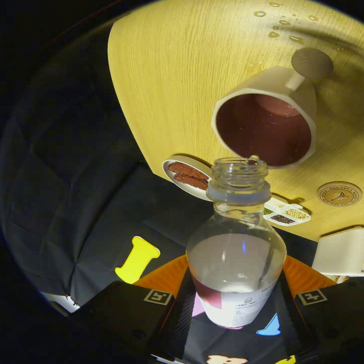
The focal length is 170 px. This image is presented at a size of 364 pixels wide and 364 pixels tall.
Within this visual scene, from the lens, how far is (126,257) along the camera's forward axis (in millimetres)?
724

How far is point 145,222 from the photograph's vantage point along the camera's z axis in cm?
78.6

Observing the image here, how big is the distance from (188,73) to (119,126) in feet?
2.441

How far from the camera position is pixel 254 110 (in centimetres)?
15.4

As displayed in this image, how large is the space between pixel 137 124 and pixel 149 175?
556 millimetres

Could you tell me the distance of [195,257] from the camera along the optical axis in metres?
0.091

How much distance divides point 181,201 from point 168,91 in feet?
1.992

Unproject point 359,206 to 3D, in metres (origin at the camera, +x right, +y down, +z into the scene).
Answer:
(0.345, 0.055, 0.182)

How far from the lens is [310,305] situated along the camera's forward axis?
0.038m

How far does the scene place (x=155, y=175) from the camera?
0.918 metres

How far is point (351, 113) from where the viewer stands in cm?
9.4

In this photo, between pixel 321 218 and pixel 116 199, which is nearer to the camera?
pixel 321 218

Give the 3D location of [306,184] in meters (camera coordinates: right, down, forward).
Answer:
(0.229, 0.004, 0.245)

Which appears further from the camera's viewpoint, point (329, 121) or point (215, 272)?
point (329, 121)

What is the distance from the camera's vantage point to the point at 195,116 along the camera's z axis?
271mm

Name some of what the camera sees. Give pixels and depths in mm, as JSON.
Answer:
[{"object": "uncapped bottle", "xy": [236, 252], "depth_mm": 76}, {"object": "coaster", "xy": [339, 193], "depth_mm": 198}, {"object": "cup", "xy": [266, 126], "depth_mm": 151}]

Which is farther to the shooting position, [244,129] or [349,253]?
[349,253]

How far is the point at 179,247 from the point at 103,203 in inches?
21.92
